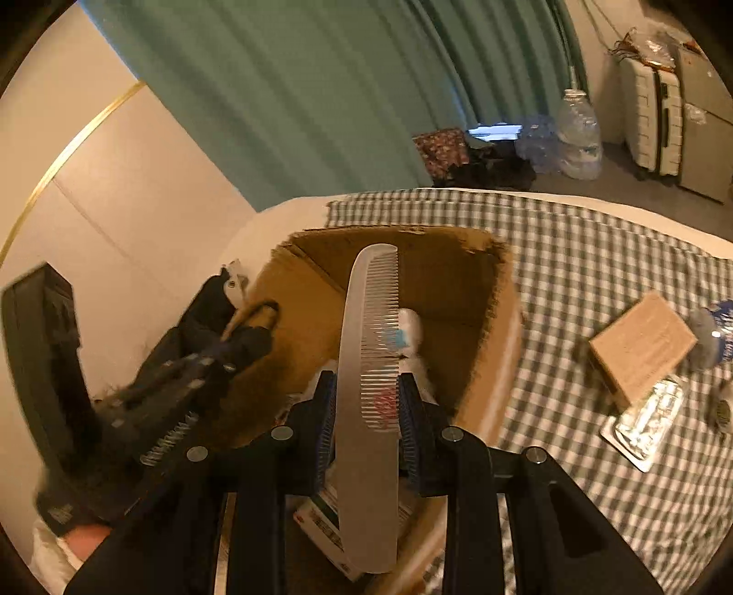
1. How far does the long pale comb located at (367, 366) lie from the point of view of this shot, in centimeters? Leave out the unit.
12.5
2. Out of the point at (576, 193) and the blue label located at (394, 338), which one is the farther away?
point at (576, 193)
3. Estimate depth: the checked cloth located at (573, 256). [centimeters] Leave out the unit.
24.7
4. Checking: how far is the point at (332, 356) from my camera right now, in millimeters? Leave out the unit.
352
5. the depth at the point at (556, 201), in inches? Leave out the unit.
11.1
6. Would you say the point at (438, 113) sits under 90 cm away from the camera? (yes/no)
No.
